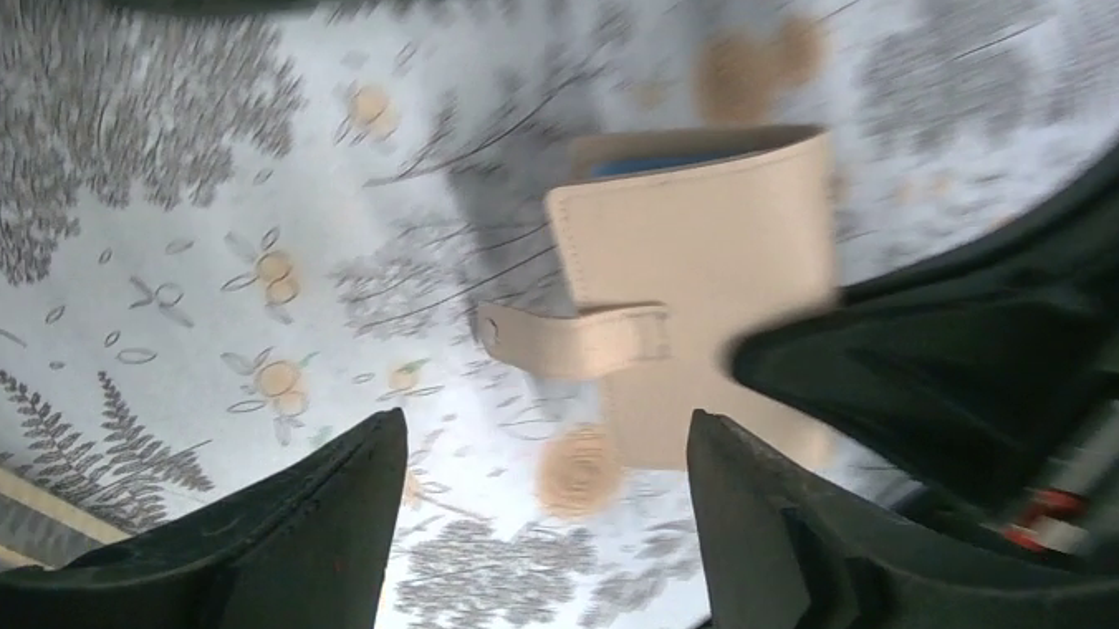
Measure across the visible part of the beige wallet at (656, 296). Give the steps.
Actual span ≈ 10.9 cm
Opposite edges: (656, 133), (656, 467)
Apparent span = 467 - 133 = 334 px
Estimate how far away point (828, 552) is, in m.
0.077
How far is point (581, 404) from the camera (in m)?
0.293
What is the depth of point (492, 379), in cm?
27.1
